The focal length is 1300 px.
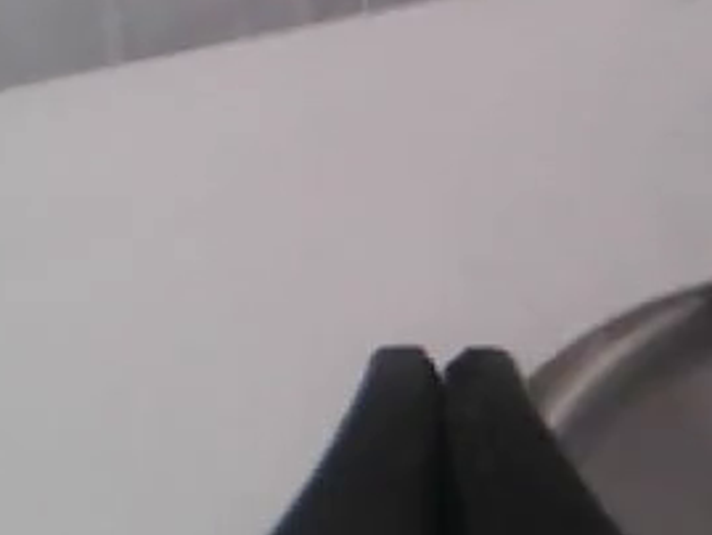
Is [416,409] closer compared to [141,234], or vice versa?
[416,409]

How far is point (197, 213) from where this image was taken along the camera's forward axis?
0.600 m

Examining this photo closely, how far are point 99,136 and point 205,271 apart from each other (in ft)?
0.508

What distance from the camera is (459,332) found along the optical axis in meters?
0.496

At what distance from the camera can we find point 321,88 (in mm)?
687

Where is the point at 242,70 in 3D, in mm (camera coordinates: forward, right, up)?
(721, -64, 109)

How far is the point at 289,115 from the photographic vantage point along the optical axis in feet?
2.190

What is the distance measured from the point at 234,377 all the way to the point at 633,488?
0.522 ft

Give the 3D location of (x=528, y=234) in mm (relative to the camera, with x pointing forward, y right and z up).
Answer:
(543, 72, 14)

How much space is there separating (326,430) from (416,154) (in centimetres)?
18.6

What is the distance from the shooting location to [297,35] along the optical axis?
2.450 ft

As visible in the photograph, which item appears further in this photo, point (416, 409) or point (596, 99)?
point (596, 99)

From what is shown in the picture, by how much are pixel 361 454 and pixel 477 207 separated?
47.4cm

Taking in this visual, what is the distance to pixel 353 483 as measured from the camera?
0.307 ft

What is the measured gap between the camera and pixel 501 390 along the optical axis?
10.5 cm

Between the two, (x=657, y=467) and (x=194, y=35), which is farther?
(x=194, y=35)

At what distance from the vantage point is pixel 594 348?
458mm

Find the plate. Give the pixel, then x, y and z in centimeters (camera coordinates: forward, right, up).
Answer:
(697, 316), at (46.5, 12.2, -1.7)
